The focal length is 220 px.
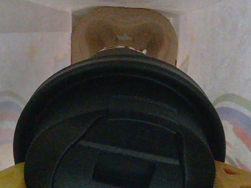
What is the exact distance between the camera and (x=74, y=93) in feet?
0.24

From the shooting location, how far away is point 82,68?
0.07 m

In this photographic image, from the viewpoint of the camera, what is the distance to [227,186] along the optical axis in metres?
0.07

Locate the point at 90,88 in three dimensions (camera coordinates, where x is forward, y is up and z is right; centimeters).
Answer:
(7.2, 0.2, -1.1)

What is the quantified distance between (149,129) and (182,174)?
0.065ft

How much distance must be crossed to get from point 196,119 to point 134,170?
0.089 feet

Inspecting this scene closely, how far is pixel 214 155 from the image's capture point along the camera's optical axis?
0.290ft

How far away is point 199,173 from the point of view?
72 millimetres

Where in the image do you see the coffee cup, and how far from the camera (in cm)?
(118,121), 6.6 cm

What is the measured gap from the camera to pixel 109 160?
0.07 meters

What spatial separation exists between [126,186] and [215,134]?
3.9 centimetres

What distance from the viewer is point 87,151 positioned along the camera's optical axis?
2.71 inches

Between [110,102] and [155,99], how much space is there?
15 mm

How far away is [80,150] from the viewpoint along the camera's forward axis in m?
0.07

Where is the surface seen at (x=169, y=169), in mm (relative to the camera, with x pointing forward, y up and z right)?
(72, -24, 14)
